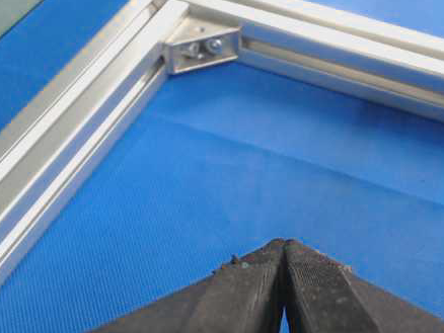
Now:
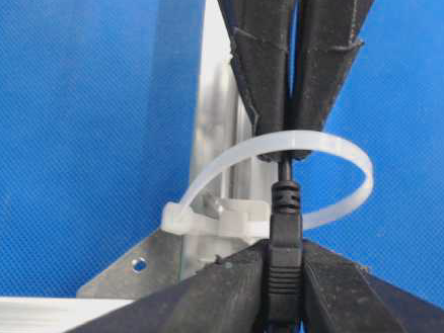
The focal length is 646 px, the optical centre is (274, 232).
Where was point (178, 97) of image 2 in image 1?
out of view
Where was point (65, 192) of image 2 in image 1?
out of view
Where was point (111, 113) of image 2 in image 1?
out of view
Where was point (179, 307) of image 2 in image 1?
on the gripper
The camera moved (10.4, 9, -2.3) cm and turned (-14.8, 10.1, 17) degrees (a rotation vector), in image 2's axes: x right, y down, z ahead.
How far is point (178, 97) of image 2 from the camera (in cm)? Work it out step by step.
Same point in image 1: out of view, so can't triangulate
Depth by eye ~ 25.1 cm
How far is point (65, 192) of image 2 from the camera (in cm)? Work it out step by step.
Same point in image 1: out of view, so can't triangulate
Depth by eye ~ 23.1 cm
